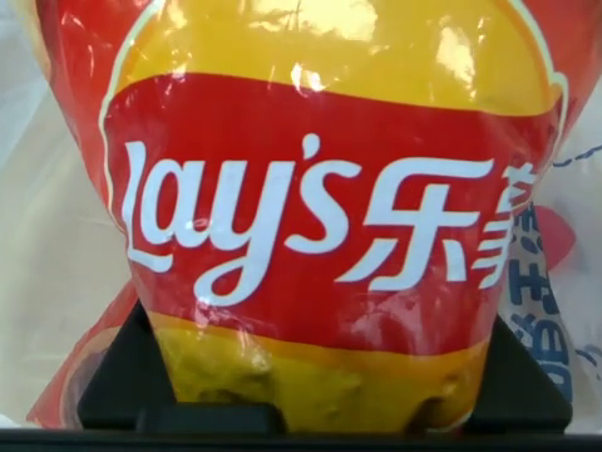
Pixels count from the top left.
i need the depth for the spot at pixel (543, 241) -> 159 mm
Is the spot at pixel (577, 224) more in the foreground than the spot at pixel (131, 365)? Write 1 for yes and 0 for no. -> 0
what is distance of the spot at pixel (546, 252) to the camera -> 158 mm
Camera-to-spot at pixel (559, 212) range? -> 153 mm
